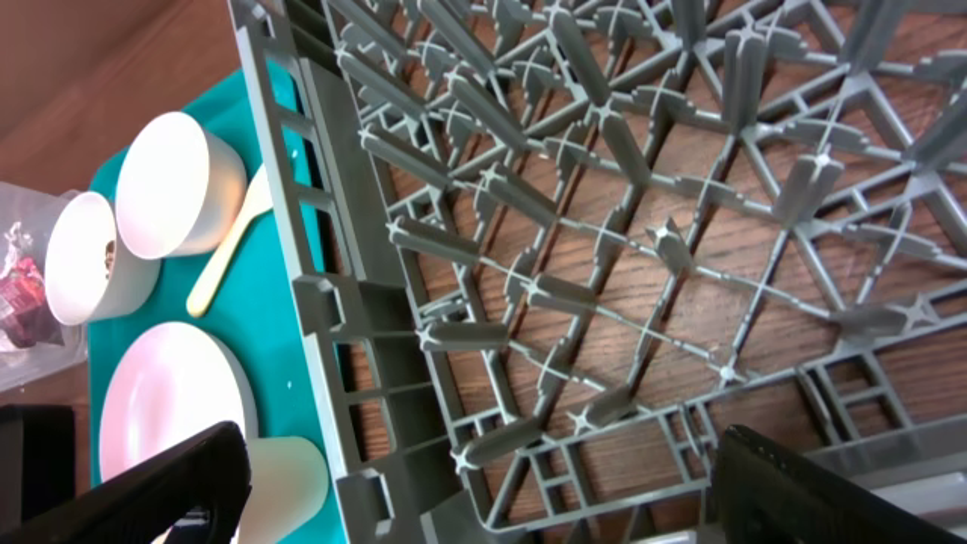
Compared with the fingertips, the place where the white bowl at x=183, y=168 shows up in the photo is higher.
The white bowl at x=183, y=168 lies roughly 40.3 centimetres from the fingertips.
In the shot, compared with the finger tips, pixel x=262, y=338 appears higher.
